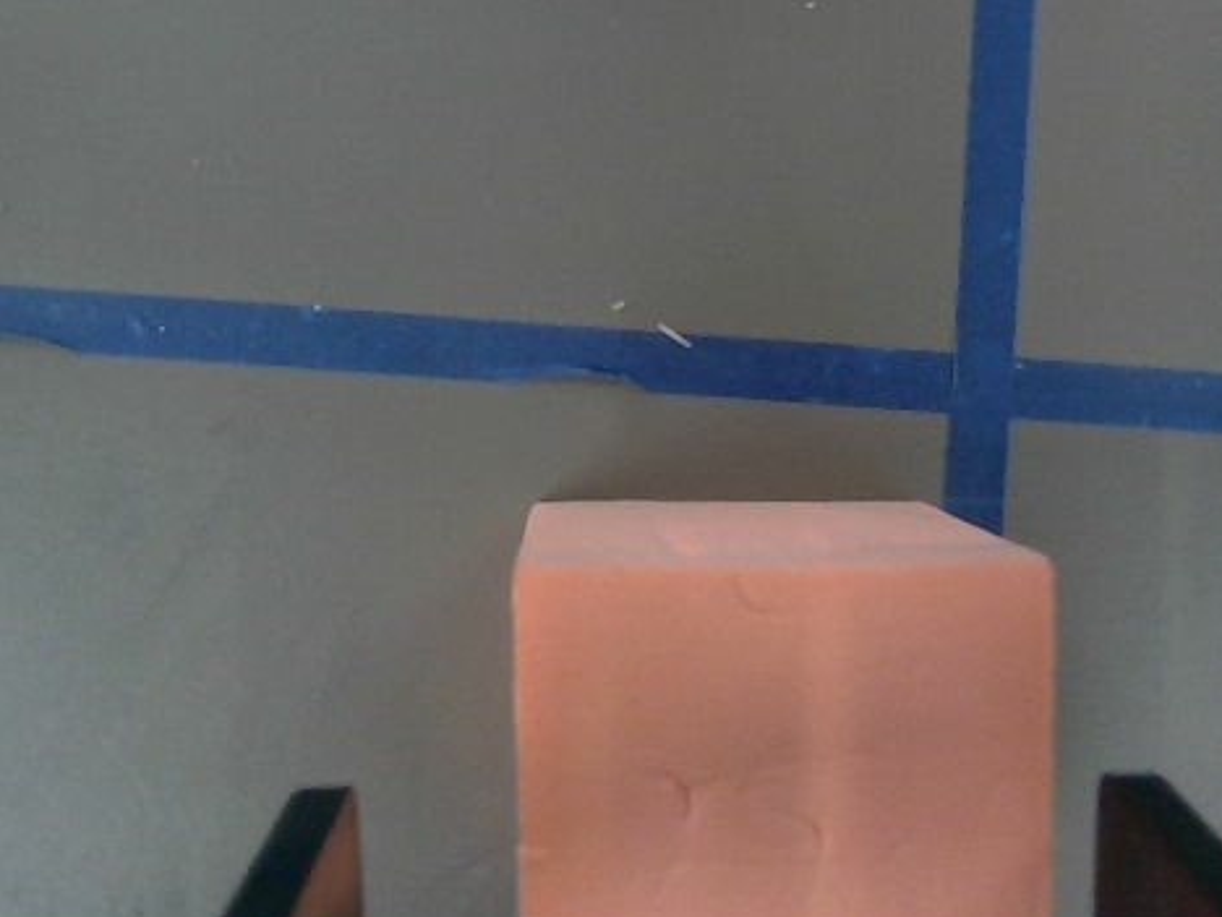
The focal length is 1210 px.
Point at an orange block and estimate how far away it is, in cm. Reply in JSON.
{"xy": [784, 706], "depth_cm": 13.3}
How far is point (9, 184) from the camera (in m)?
0.190
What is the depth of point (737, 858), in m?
0.133
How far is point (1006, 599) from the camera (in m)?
0.134
